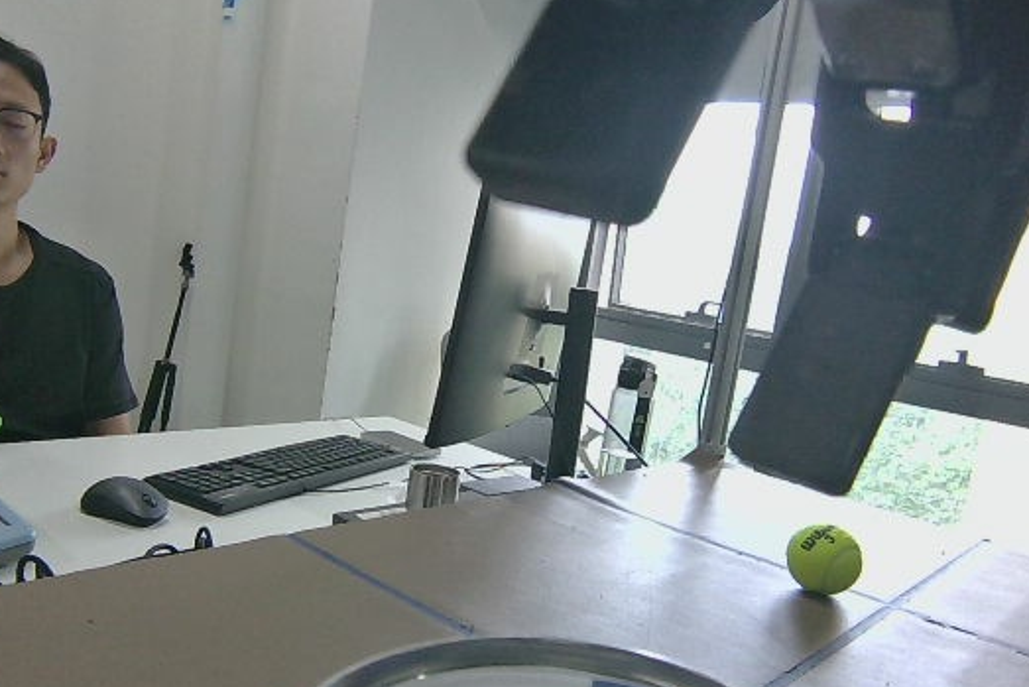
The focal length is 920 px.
The ball at column 825, row 558 is approximately 63 millimetres in width.
Measured from the camera, the ball at column 825, row 558 is 832 millimetres away.
